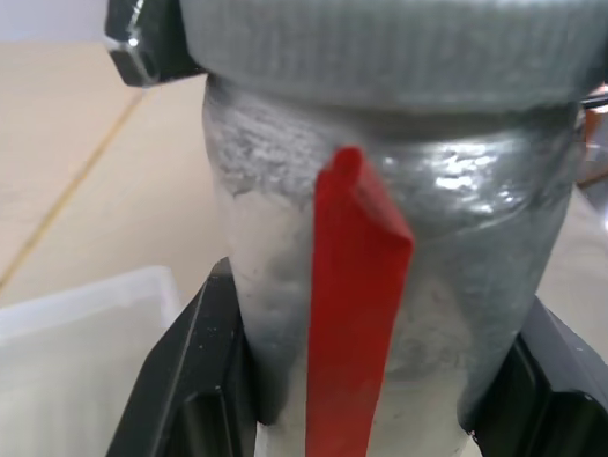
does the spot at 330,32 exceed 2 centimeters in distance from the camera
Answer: Yes
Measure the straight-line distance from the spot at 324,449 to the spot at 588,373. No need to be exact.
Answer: 4 centimeters
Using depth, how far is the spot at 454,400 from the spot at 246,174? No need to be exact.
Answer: 4 centimeters
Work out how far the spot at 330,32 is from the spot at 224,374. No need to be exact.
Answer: 4 centimeters
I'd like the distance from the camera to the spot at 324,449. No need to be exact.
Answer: 7 centimeters
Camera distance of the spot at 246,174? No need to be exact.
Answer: 6 centimeters
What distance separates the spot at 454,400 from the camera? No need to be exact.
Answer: 7 centimeters
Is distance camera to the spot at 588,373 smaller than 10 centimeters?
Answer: Yes
